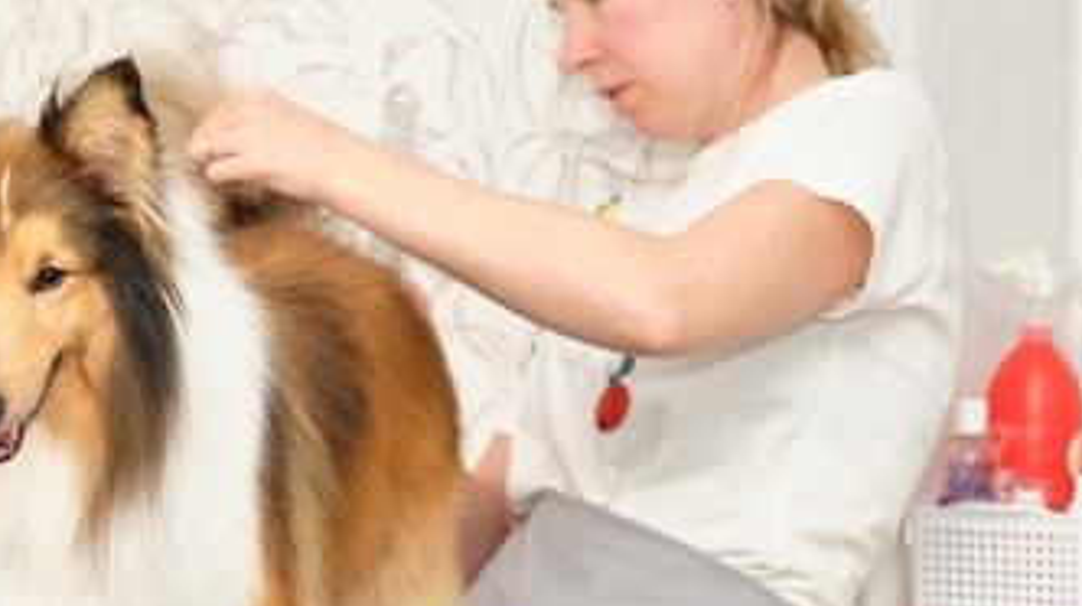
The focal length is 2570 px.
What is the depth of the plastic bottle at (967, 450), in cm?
265.2
